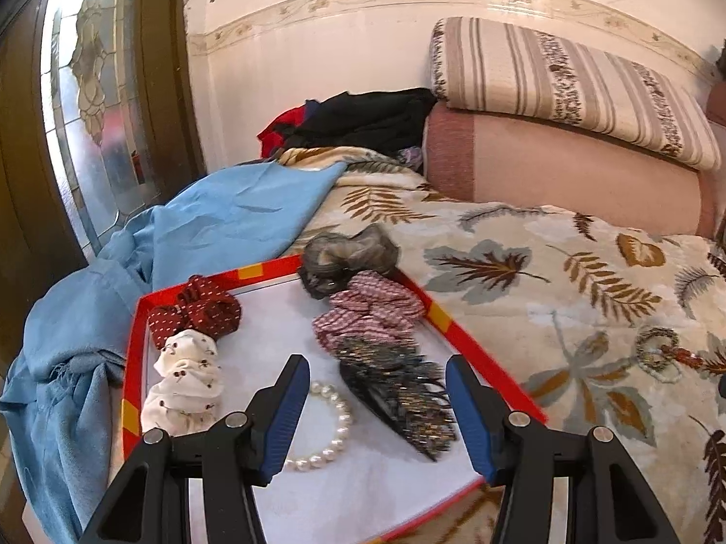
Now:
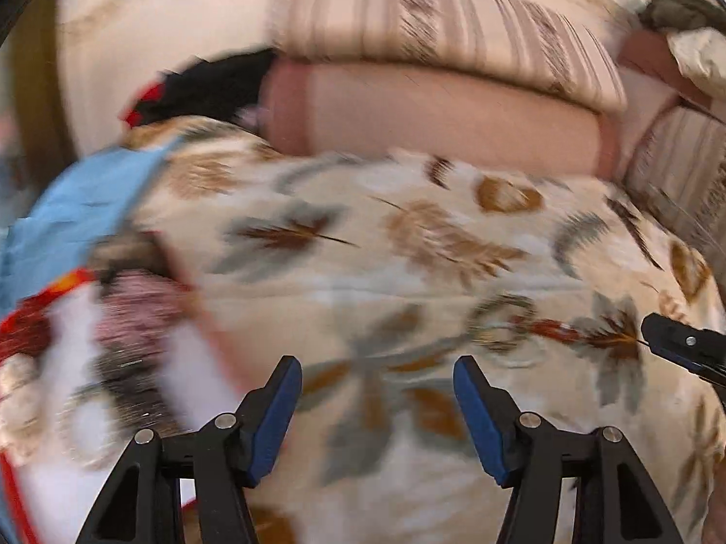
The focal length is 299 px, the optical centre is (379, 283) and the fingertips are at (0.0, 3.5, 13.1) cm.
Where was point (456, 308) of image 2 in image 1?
[627, 336]
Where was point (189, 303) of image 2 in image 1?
[426, 311]
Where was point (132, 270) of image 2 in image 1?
[364, 271]
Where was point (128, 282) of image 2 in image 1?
[364, 282]
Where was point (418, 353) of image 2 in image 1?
[609, 368]
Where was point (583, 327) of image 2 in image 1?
[703, 357]
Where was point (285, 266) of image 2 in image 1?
[498, 292]
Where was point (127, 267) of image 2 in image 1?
[360, 268]
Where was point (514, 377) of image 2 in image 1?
[666, 389]
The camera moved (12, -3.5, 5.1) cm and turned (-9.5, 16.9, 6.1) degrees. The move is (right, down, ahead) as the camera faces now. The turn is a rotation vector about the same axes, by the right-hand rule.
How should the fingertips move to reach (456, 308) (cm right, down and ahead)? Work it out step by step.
Match in image 1: (627, 336)
Lens distortion: too large to triangulate
Estimated depth: about 25.6 cm
Right of the camera: about 6.8 cm
Down from the camera: about 2.2 cm
Offset = (right, down, depth) - fingertips = (6.8, 2.2, 25.6) - (0.0, 3.5, 13.1) = (6.8, -1.3, 12.5) cm
Between the fingers? no
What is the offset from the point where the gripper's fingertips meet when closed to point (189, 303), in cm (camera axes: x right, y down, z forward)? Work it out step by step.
Match in image 1: (426, 311)
Lens distortion: too large to triangulate
Estimated depth: about 20.7 cm
Right of the camera: about -15.4 cm
Down from the camera: about 1.6 cm
Offset = (right, down, depth) - fingertips = (-15.4, 1.6, 20.7) - (0.0, 3.5, 13.1) = (-15.4, -1.9, 7.6) cm
Between the fingers? no
